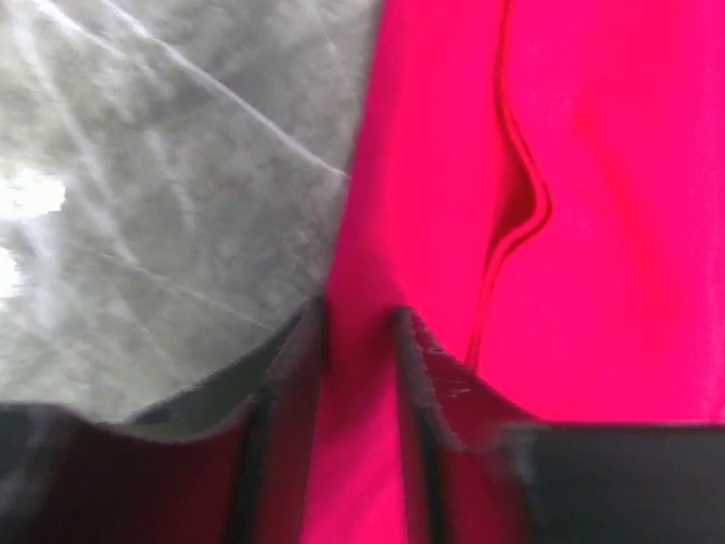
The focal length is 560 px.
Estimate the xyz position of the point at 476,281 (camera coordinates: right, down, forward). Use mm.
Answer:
(33, 3, 162)

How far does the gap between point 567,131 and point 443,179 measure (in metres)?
0.044

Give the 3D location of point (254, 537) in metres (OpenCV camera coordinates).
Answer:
(-0.014, 0.036, 0.076)

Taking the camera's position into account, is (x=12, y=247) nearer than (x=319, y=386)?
Yes

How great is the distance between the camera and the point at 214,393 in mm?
87

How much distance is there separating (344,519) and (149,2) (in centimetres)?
14.3

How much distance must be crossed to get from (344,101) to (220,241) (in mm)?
48

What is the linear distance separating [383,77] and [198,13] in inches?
1.83

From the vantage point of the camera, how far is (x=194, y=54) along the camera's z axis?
12.6 centimetres

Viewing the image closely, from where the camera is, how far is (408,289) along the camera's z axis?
0.153 meters

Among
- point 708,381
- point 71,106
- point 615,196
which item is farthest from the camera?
point 708,381

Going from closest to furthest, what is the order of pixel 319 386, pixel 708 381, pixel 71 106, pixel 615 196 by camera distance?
pixel 71 106 < pixel 319 386 < pixel 615 196 < pixel 708 381

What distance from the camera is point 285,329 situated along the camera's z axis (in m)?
0.122

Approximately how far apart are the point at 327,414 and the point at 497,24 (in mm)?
116

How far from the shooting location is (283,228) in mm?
144

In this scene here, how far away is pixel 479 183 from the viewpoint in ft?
0.511

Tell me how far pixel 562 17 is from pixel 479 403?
4.90 inches

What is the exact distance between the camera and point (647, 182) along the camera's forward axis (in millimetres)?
171

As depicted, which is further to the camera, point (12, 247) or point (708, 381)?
point (708, 381)

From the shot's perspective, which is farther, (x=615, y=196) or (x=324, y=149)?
(x=615, y=196)

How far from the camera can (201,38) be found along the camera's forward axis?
0.126 metres

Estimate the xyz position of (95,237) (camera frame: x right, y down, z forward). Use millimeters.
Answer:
(-61, -8, 128)

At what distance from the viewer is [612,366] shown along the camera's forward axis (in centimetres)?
18.7
